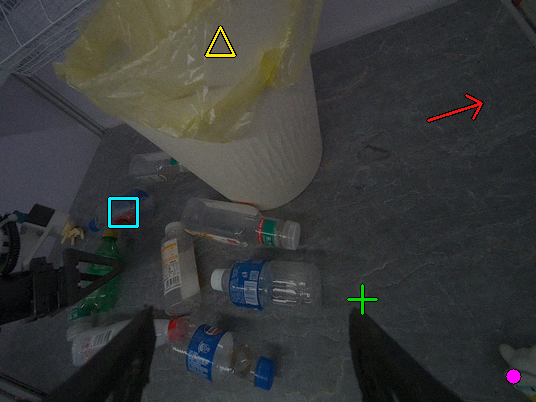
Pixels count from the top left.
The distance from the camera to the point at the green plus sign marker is 0.312 metres.
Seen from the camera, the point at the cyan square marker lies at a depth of 0.475 metres.
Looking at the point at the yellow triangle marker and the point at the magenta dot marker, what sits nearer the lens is the point at the yellow triangle marker.
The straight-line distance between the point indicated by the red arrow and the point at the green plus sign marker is 0.326 metres.
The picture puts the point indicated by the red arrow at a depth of 0.356 metres.
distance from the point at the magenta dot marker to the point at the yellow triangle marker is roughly 0.357 metres
